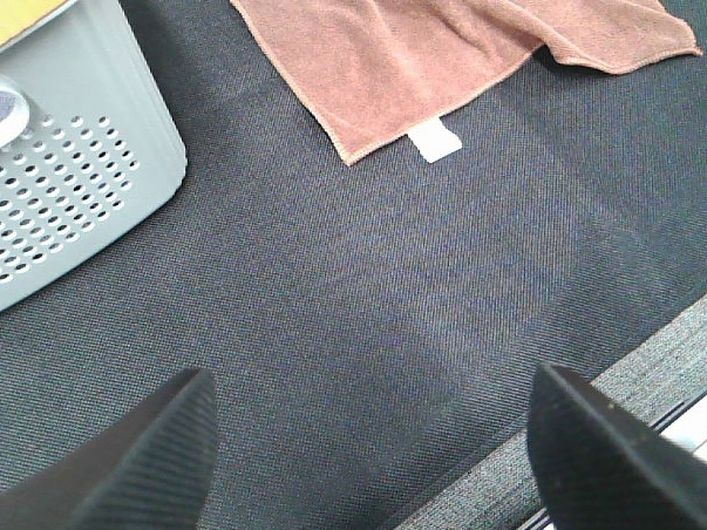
- the towel at (468, 54) left/right from fingers: Right 0.078 metres.
- the towel at (468, 54) distance along gripper axis: 0.357 metres.
- Wrist image vertical direction from the tool axis for the towel at (468, 54): Up.
